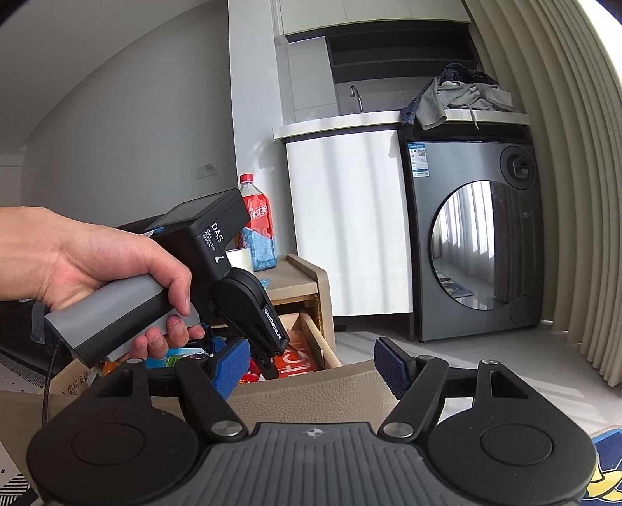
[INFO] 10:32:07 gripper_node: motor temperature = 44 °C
<question>depth from camera for the spot at pixel (270, 148)</question>
<answer>1.24 metres.</answer>
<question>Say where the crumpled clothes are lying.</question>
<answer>On the counter above the washing machine</answer>
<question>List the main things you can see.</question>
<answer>There is a hand holding a gripper device, a red-labelled bottle, a wooden drawer unit, a white cabinet, a faucet, a front-loading washer, some clothes and a curtain.</answer>
<question>distance from camera to the washer door at (482, 245)?</question>
<answer>0.98 metres.</answer>
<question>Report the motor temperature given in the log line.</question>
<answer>The motor temperature is 44 °C.</answer>
<question>depth of the spot at pixel (372, 279)</question>
<answer>1.16 metres.</answer>
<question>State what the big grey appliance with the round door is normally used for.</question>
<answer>Washing clothes</answer>
<question>Find the depth of the spot at pixel (255, 173).</question>
<answer>1.27 metres.</answer>
